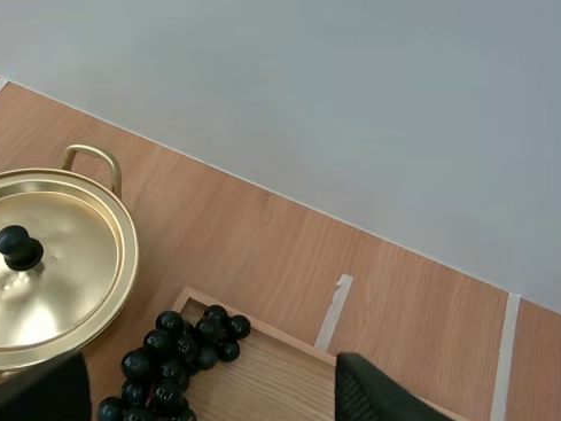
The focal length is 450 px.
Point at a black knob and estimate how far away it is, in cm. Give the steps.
Position in the image: (21, 249)
Edge pixels: (0, 231), (35, 266)
Span in pixels = √((35 − 0)² + (266 − 231)²) = 49 px
True span ≈ 3.4 cm
Distance from the camera = focal length × true span ÷ span in pixels = 450 × 3.4 ÷ 49 = 31.2 cm
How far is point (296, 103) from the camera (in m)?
0.37
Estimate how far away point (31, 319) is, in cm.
31.1
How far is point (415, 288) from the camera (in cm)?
44.1
